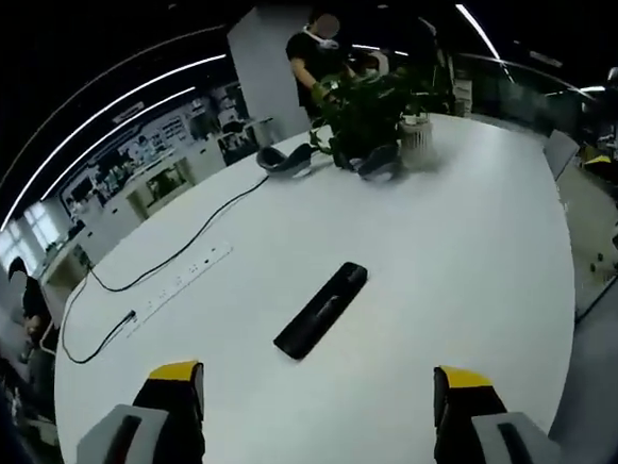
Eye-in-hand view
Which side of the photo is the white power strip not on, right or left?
right
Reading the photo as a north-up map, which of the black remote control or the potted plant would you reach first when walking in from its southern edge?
the black remote control
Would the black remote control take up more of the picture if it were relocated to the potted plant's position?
no
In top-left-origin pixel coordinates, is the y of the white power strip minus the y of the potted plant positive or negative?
positive
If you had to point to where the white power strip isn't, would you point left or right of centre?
right
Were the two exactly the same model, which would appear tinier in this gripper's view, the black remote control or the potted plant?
the potted plant
